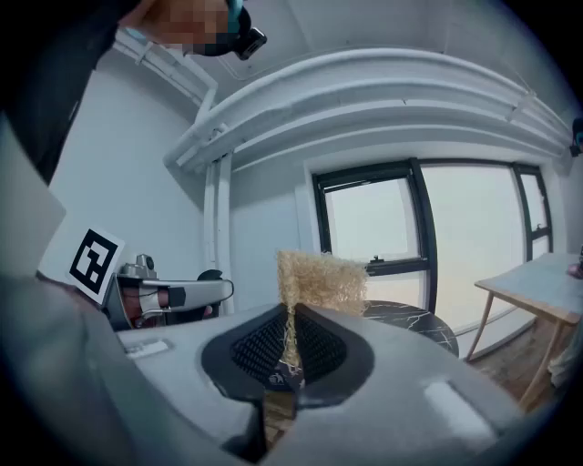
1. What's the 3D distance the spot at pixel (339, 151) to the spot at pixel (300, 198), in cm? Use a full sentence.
In the real scene, the spot at pixel (339, 151) and the spot at pixel (300, 198) are separated by 46.0 cm, point to point.
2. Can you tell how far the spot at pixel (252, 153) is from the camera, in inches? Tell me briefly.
The spot at pixel (252, 153) sits 44.8 in from the camera.
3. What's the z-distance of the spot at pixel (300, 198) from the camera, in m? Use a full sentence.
From the viewpoint of this photo, the spot at pixel (300, 198) is 0.972 m away.
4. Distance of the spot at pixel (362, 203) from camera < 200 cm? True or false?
true
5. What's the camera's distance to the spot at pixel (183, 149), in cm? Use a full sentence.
From the viewpoint of this photo, the spot at pixel (183, 149) is 86.8 cm away.
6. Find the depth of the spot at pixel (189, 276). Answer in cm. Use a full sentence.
Seen from the camera, the spot at pixel (189, 276) lies at a depth of 106.9 cm.
